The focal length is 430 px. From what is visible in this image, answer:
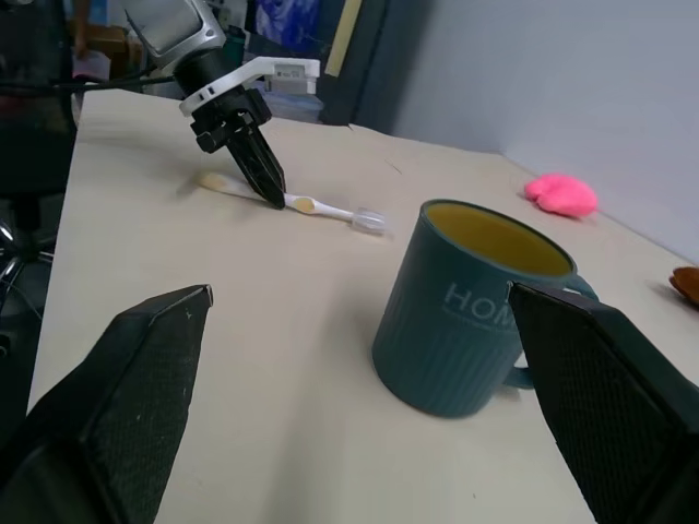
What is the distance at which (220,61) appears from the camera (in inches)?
13.37

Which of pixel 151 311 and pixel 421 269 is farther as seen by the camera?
pixel 421 269

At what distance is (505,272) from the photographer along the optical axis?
0.568ft

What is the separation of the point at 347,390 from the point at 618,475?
168mm

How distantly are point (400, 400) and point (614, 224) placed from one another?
639 millimetres

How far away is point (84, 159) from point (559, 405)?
0.41 metres

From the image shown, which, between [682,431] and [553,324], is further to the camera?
[553,324]

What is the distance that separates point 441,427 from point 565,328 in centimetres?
15.8

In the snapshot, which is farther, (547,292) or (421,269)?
(421,269)

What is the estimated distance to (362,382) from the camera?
0.23m

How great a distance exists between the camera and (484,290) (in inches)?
7.07

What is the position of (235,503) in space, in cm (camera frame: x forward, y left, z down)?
(16.1, 4.1, 9.2)

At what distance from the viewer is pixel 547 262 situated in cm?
21.2

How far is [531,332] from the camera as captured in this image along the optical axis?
0.305 feet

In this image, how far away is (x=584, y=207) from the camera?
0.65 metres

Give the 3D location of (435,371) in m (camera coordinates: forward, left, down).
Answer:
(0.210, -0.044, 0.054)

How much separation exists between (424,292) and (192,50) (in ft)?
0.87

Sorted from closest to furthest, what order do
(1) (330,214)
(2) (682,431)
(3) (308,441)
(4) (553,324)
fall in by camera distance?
(2) (682,431) < (4) (553,324) < (3) (308,441) < (1) (330,214)

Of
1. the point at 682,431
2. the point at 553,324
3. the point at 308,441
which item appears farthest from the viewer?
the point at 308,441

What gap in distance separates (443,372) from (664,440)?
0.15 metres

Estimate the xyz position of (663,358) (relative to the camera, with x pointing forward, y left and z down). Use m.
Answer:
(0.065, -0.048, 0.015)

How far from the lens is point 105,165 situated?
373mm

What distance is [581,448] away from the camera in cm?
7.3
